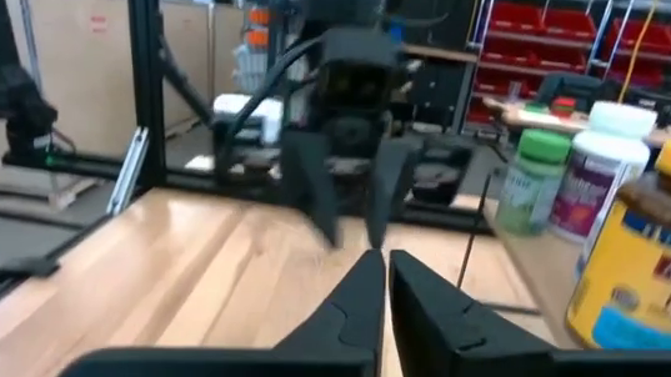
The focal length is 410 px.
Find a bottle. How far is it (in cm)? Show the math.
Location: (536, 169)
Edge pixels: (515, 233), (549, 131)
Apparent span = √((549 − 515)² + (233 − 131)²) = 108 px
True span ≈ 10.2 cm
Depth = focal length × true span / apparent span = 410 × 10.2 / 108 = 38.7 cm
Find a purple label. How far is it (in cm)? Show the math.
Location: (589, 176)
Edge pixels: (570, 232), (595, 158)
Apparent span = √((595 − 570)² + (232 − 158)²) = 78 px
True span ≈ 7.4 cm
Depth = focal length × true span / apparent span = 410 × 7.4 / 78 = 38.9 cm
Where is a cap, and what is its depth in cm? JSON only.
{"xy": [620, 119], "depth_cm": 35.4}
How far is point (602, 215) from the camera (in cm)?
36.3
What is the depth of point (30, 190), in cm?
209.9
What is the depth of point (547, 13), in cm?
365.9
